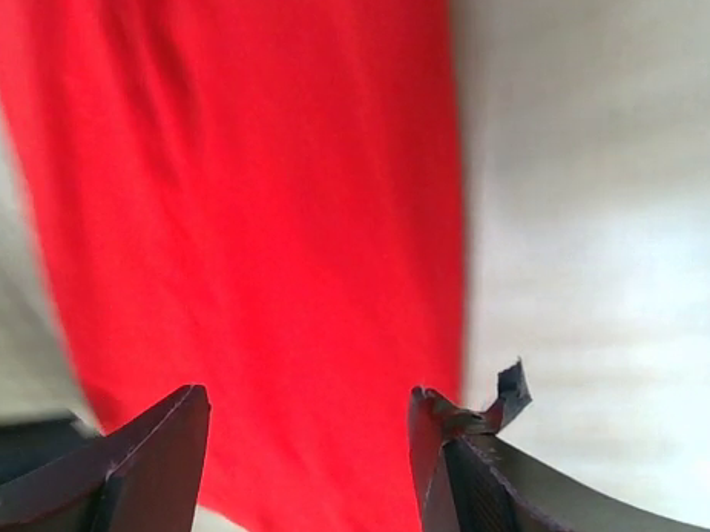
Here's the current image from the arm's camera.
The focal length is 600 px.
**Question:** State whether the red fabric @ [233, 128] appears left or right of the gripper.
[A] left [B] right
**Answer:** [A] left

**Question:** Tell me whether the jaws would still fall short of the red fabric once pushed 0.23 m along their axis.
[A] No [B] Yes
**Answer:** [A] No

